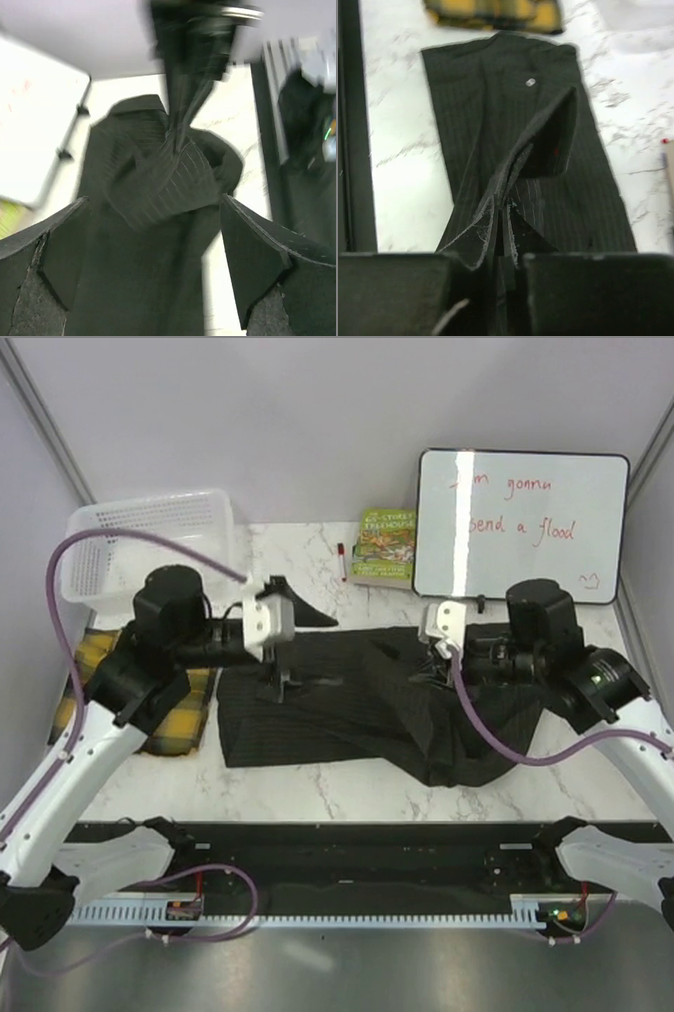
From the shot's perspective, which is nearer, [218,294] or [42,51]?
[218,294]

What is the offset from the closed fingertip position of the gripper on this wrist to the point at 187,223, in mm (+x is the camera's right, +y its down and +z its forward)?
(43, 85, 365)

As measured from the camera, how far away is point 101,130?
685 mm

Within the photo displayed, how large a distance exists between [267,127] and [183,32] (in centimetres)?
45.8

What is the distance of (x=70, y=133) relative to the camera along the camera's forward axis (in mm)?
686

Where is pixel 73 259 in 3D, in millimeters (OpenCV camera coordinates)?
(-41, 39, 116)

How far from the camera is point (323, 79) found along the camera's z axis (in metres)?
0.45

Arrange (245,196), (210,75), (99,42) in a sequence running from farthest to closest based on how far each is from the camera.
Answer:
(99,42) → (245,196) → (210,75)

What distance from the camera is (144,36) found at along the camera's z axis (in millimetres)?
753

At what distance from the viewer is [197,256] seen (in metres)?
0.48

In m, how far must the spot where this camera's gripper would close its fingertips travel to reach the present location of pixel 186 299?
0.36

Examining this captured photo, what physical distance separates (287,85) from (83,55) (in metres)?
0.59

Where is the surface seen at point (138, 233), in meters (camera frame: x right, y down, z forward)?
(-0.057, 0.124, 0.518)

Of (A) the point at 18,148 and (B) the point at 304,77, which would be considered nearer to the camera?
(B) the point at 304,77

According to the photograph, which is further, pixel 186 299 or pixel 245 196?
pixel 245 196

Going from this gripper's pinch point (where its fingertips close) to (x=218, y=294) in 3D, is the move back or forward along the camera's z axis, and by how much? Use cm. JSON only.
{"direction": "forward", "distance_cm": 29.7}

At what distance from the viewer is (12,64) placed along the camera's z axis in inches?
26.88

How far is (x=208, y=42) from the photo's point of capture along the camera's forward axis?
198mm

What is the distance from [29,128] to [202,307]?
1.752 ft

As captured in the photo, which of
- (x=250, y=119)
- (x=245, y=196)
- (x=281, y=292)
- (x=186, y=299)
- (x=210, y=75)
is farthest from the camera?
(x=250, y=119)

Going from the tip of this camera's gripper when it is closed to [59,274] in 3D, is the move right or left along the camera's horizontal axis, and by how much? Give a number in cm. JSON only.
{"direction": "left", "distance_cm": 3.3}

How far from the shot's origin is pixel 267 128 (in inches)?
23.82

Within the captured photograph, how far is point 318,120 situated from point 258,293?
19.41 inches

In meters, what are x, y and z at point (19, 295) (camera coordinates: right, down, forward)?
(-0.040, 0.034, 0.071)

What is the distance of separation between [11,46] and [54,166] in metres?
0.36

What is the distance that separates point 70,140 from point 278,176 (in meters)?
0.49

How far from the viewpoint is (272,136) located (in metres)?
0.59
